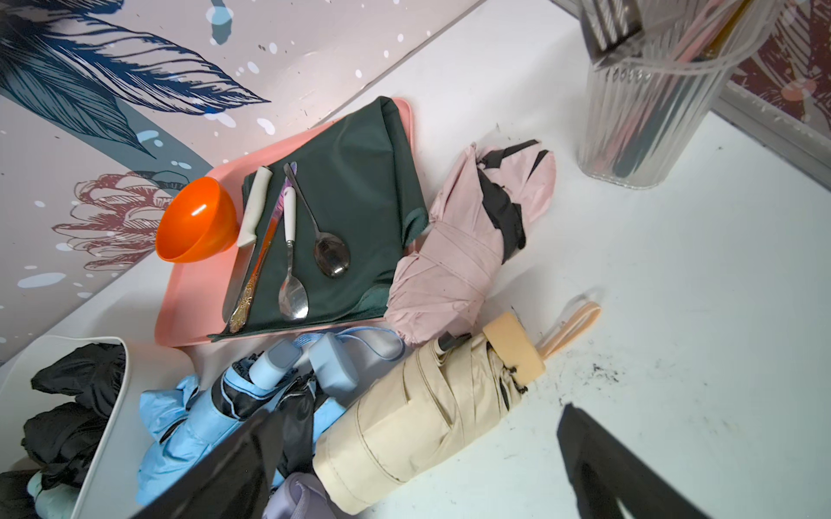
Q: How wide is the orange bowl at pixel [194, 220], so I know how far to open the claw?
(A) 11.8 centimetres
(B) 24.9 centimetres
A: (A) 11.8 centimetres
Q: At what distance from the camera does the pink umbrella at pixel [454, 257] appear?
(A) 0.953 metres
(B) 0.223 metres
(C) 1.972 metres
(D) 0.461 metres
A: (B) 0.223 metres
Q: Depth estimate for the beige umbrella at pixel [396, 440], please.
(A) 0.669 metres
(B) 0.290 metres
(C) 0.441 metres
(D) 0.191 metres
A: (D) 0.191 metres
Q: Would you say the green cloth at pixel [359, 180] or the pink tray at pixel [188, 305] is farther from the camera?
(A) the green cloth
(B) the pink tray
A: (B) the pink tray
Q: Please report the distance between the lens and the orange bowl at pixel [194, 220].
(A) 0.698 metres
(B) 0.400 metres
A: (B) 0.400 metres
